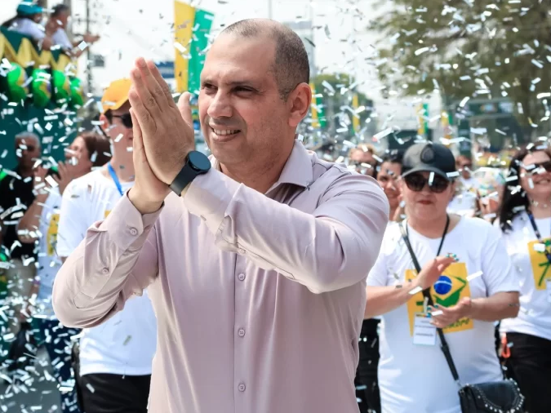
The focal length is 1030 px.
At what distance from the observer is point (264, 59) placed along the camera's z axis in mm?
2312

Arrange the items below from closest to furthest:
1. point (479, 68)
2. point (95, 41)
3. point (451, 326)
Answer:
point (451, 326)
point (95, 41)
point (479, 68)

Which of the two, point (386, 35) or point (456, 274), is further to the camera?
point (386, 35)

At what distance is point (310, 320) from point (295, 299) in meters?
0.06

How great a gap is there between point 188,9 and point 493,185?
153 inches

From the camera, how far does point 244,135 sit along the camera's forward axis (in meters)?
2.34

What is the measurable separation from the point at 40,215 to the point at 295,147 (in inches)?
242

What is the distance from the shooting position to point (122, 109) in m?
5.11

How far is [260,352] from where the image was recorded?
7.73ft

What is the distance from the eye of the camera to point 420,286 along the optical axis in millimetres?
4382

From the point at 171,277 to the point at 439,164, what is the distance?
2607 mm

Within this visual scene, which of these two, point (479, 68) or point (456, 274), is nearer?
point (456, 274)

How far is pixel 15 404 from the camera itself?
28.5 ft

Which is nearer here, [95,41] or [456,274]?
[456,274]

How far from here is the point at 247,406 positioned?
2.34 meters

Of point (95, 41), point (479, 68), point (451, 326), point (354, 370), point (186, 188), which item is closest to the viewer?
point (186, 188)

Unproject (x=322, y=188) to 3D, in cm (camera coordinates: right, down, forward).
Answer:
(11, -4, 247)

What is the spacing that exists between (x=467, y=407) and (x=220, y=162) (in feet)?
7.37

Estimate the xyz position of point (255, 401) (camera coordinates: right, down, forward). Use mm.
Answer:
(-46, 440, 2346)

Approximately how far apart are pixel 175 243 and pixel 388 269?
2.55 meters

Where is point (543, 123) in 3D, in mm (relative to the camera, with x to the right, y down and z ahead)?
(7294, -2266, 28528)

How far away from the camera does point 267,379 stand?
7.64 ft

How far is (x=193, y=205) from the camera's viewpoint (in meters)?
2.06
